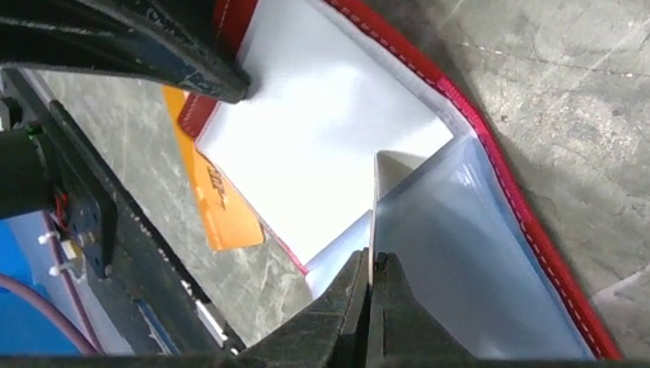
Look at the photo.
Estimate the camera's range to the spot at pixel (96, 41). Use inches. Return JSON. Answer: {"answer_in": 6.6}
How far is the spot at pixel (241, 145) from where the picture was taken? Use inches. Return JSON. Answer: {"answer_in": 7.5}
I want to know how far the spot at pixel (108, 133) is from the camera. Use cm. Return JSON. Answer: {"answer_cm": 35.9}
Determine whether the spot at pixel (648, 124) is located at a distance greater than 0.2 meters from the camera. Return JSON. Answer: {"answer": false}
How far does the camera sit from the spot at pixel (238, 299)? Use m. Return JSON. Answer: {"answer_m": 0.273}
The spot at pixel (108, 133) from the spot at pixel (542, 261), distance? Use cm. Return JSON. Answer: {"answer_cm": 29.8}
